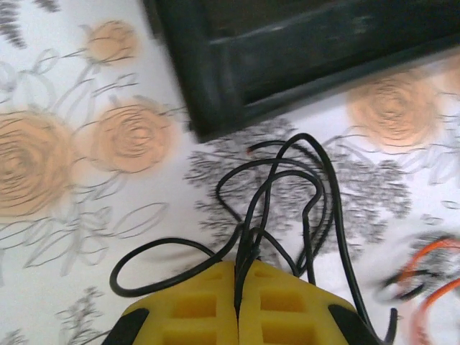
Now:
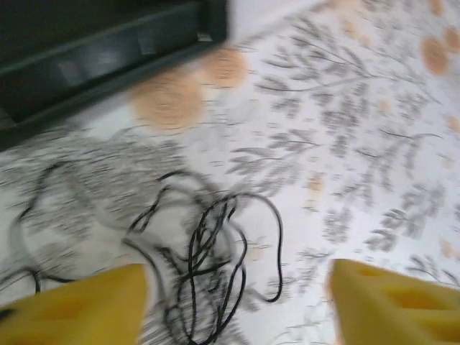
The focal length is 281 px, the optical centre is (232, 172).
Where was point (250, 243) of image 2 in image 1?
out of view
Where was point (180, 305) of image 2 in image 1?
out of view
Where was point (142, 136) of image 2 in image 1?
[357, 150]
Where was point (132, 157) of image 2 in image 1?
[342, 174]
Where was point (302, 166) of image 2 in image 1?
out of view
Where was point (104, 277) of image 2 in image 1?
on the gripper
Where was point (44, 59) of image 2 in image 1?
[315, 16]
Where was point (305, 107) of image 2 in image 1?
out of view
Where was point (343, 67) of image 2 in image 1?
out of view
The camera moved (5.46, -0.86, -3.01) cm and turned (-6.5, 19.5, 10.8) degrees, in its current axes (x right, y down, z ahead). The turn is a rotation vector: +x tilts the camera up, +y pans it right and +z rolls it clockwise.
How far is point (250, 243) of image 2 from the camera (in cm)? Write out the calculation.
In image 1: out of view, so can't triangulate
Depth: about 16.6 cm
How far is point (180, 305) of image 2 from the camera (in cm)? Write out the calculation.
In image 1: out of view, so can't triangulate
Depth: about 14.6 cm
